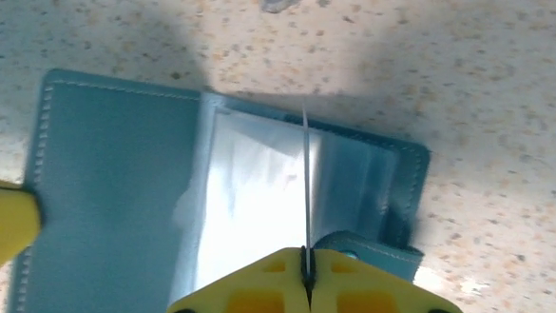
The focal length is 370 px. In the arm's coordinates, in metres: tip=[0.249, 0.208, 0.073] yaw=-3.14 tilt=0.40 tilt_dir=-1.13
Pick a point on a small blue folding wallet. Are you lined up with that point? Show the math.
Small blue folding wallet: at (165, 188)
Spot straight below the gripper: (335, 206)
Gap right in the image: about -0.067 m
Gap up in the image: about 0.006 m
Image right, in the arm's axes = (cos(yaw), sin(yaw)) = (cos(-3.14), sin(-3.14)) = (-1.000, -0.002)
Image up, in the arm's axes = (-sin(yaw), cos(yaw)) = (0.002, -1.000)
Move = gap right * image right + gap up * image up = -0.067 * (-1.000, -0.002) + 0.006 * (0.002, -1.000) = (0.067, -0.006) m
Goal = tip + move = (0.249, 0.208) + (0.067, -0.006) = (0.316, 0.202) m
Distance to move = sqrt(0.067^2 + (-0.006)^2) = 0.067 m
Lined up (within 0.02 m)? 0.067 >= 0.02, so no
